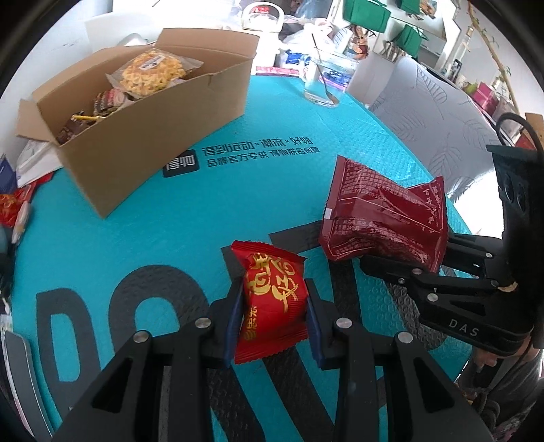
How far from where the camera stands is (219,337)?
72 millimetres

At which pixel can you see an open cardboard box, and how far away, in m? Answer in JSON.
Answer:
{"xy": [153, 136], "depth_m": 0.146}

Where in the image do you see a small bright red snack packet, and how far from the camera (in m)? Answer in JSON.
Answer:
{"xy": [272, 299], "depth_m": 0.097}

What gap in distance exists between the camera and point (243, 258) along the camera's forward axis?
0.387ft

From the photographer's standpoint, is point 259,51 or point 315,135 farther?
point 259,51

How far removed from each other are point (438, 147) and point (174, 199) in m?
0.597

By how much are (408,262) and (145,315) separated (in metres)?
0.189

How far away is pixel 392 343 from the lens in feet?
0.208

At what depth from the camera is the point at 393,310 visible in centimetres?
15.2

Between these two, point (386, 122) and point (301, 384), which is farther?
point (386, 122)

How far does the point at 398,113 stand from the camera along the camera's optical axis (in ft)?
1.487

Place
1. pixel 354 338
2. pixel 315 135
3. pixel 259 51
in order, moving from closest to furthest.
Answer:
pixel 354 338 → pixel 315 135 → pixel 259 51

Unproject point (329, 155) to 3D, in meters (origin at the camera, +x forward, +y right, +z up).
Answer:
(0.244, 0.074, 0.094)

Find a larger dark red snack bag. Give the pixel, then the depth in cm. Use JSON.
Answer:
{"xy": [380, 221], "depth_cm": 13.4}

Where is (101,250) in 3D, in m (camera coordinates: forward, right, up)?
(0.132, -0.141, -0.017)

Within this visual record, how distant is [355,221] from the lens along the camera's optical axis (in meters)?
0.140

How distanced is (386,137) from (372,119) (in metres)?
0.064

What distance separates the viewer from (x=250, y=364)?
0.378ft

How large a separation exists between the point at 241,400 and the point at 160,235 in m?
0.135

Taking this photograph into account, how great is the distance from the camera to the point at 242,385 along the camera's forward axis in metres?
0.107

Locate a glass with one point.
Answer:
(324,82)
